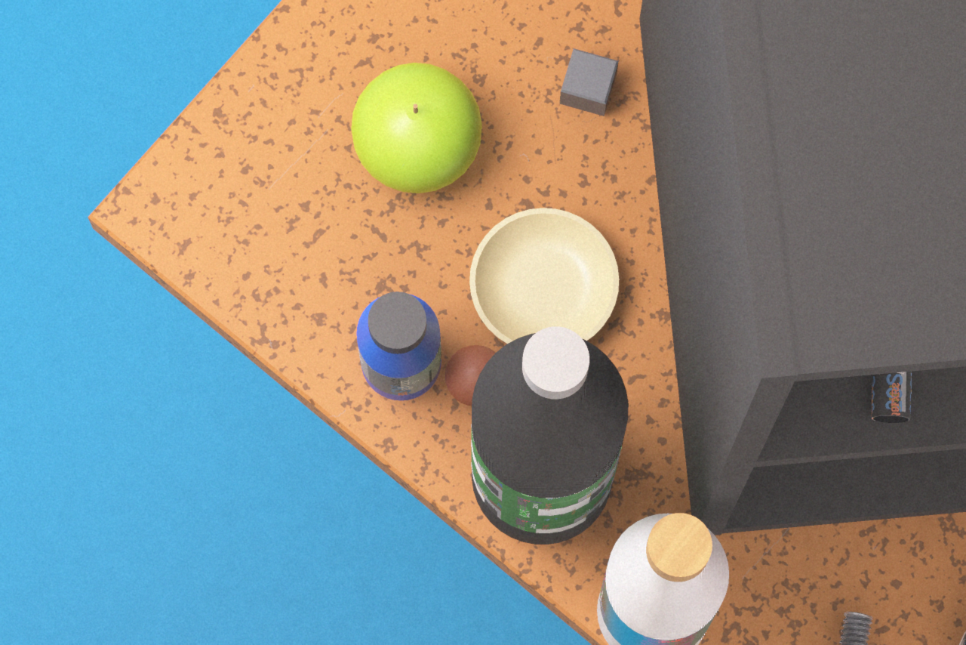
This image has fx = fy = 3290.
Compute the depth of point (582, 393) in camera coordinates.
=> 1.52 m.
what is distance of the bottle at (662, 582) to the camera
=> 1.56 m.
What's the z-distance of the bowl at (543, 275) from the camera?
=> 1.79 m.
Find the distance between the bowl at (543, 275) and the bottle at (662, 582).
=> 0.28 m.
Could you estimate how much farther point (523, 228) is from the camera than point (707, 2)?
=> 0.35 m.
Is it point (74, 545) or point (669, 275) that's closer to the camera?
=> Point (669, 275).
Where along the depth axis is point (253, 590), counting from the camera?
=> 2.54 m.
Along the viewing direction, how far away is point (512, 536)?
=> 1.76 m.
